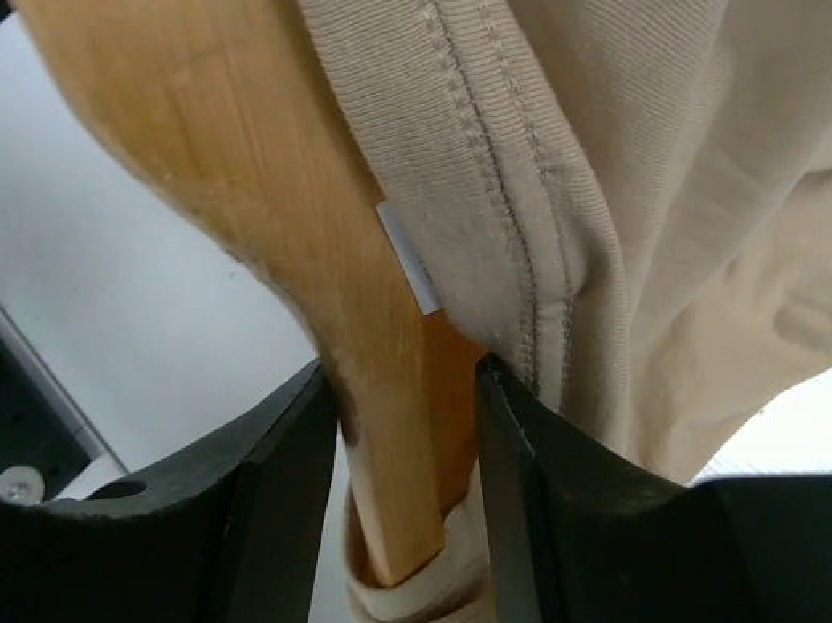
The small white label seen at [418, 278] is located 3.6 cm from the end effector's fingertips.
